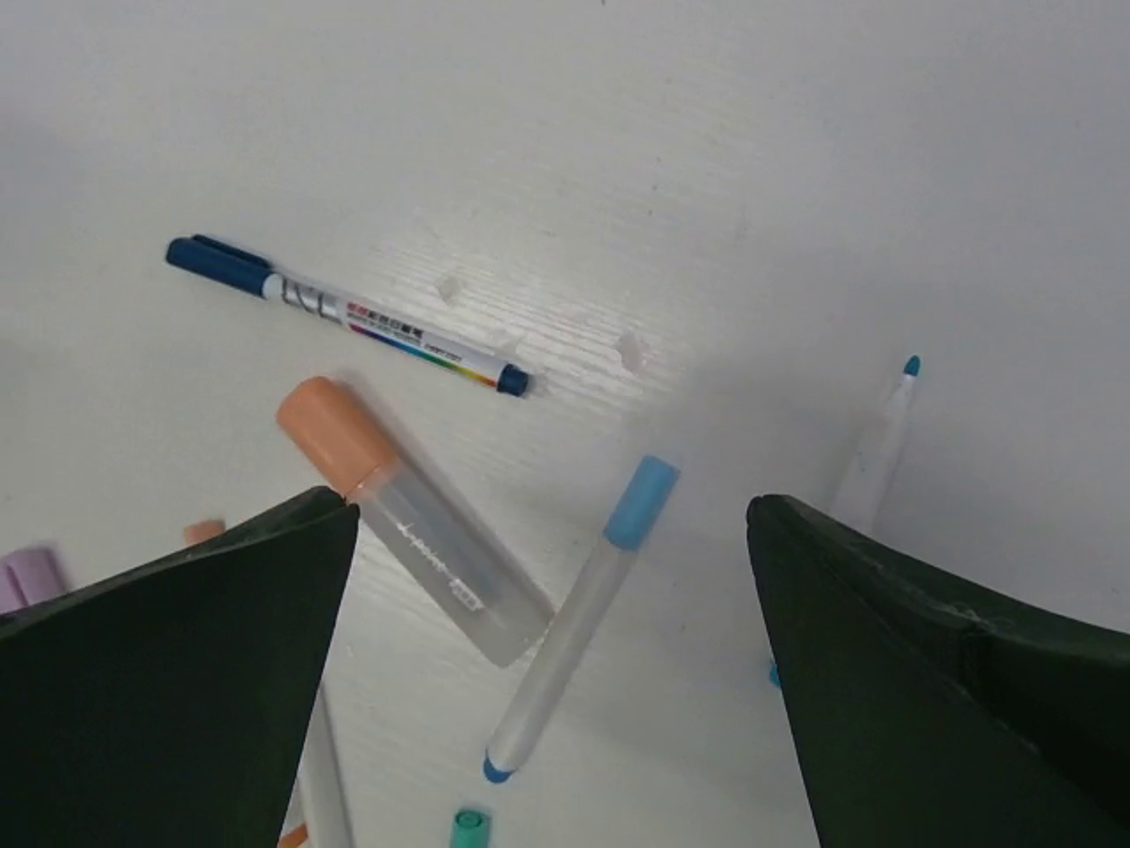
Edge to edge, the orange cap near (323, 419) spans 2.5cm.
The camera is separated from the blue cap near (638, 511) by 22.5cm.
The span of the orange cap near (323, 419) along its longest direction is 4.0cm.
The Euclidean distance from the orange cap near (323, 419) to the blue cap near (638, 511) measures 10.9cm.
